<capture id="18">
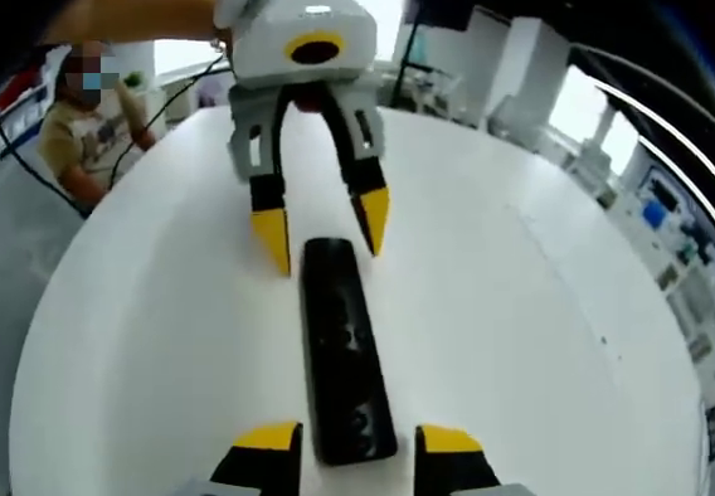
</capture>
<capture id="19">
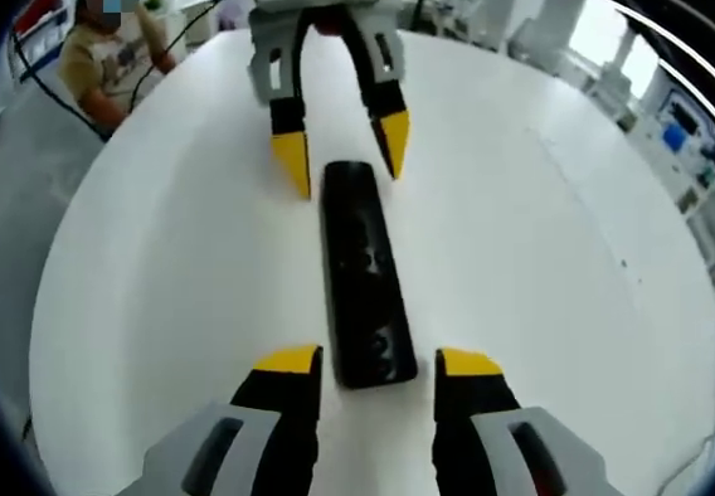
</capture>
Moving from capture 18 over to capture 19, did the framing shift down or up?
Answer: Down.
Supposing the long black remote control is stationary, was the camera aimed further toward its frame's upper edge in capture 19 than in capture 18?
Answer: No.
